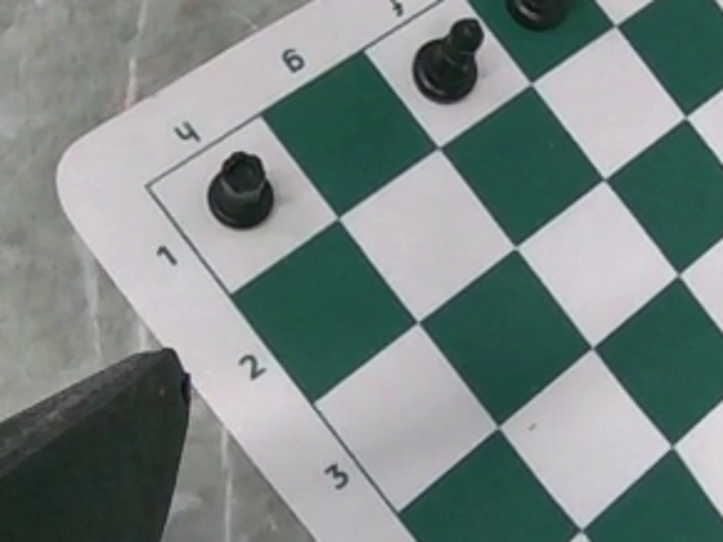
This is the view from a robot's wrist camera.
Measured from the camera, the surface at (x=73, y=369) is 291 mm away.
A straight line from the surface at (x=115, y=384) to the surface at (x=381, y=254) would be 178 mm long.
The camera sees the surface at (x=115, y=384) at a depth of 133 mm.
